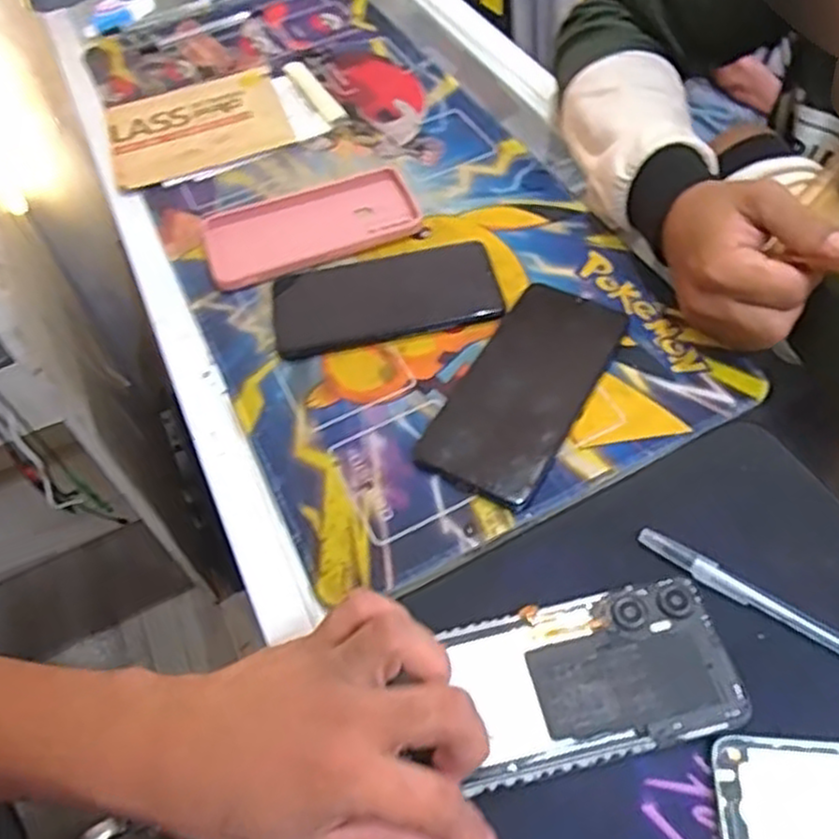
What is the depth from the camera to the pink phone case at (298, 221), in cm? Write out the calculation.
Edge pixels: (206, 260), (414, 199)
True size across the line of sight ~ 16.8 cm
Apparent size = sqrt((414 - 206)**2 + (260 - 199)**2) = 217 px
Focal length ~ 740 px
Distance from the camera = focal length * true size / apparent size = 740 * 16.8 / 217 = 57.3 cm
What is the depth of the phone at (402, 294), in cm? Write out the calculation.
Edge pixels: (273, 323), (495, 276)
True size across the line of sight ~ 16.4 cm
Apparent size = sqrt((495 - 273)**2 + (323 - 276)**2) = 227 px
Distance from the camera = focal length * true size / apparent size = 740 * 16.4 / 227 = 53.5 cm
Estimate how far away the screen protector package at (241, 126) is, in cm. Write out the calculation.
Edge pixels: (109, 156), (333, 96)
True size across the line of sight ~ 21.1 cm
Apparent size = sqrt((333 - 109)**2 + (156 - 96)**2) = 232 px
Distance from the camera = focal length * true size / apparent size = 740 * 21.1 / 232 = 67.3 cm
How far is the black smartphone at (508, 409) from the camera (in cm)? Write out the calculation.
Edge pixels: (575, 296), (464, 489)
True size across the line of sight ~ 14.3 cm
Apparent size = sqrt((575 - 464)**2 + (489 - 296)**2) = 223 px
Distance from the camera = focal length * true size / apparent size = 740 * 14.3 / 223 = 47.5 cm
